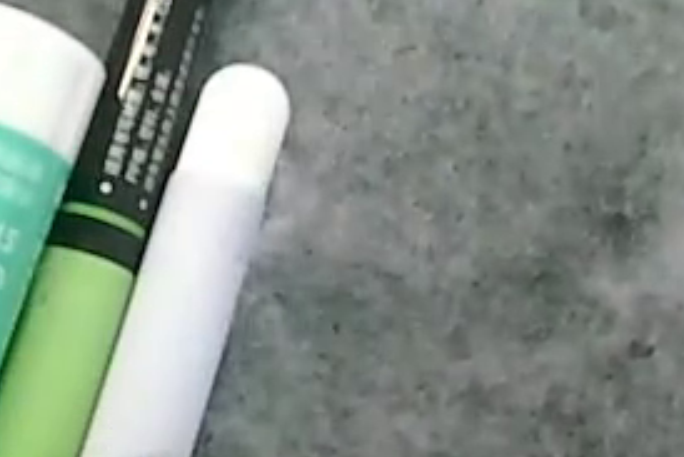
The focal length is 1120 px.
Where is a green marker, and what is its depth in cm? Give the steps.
Position in the image: (41, 410)
Edges: (83, 142), (168, 171)
Span in pixels = √((168 - 83)² + (171 - 142)²) = 90 px
Physical span ≈ 1.1 cm
Distance from the camera = focal length · physical span / span in pixels = 1120 · 1.1 / 90 = 13.7 cm
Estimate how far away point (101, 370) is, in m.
0.133
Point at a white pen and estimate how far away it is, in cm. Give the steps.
Position in the image: (146, 423)
Edges: (138, 275), (236, 305)
Span in pixels = √((236 - 138)² + (305 - 275)²) = 102 px
Physical span ≈ 1.2 cm
Distance from the camera = focal length · physical span / span in pixels = 1120 · 1.2 / 102 = 13.2 cm
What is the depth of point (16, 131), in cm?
12.2
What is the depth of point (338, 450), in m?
0.146
